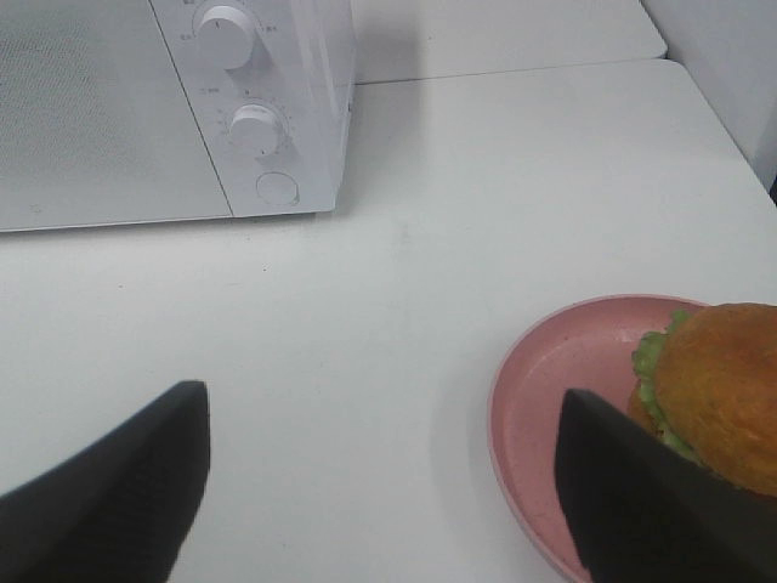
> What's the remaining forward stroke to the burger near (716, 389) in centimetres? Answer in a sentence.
The gripper's remaining advance to be level with the burger near (716, 389) is 14.1 cm.
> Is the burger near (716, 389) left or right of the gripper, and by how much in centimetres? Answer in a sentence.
The TCP must translate sideways to align with the burger near (716, 389), by 15.4 cm to the right.
